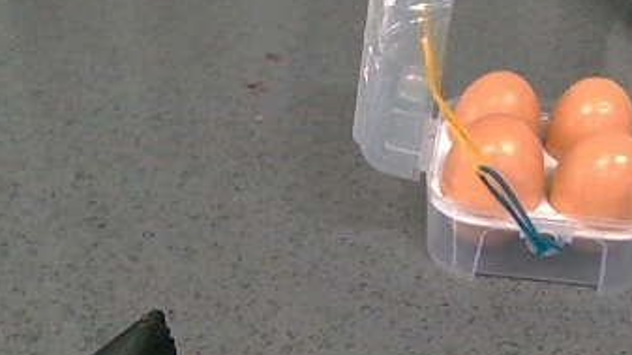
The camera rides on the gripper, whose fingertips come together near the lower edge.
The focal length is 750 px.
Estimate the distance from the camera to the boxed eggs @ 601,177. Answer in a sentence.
The estimated depth of the boxed eggs @ 601,177 from the camera is 293 millimeters.
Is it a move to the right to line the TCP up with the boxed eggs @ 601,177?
yes
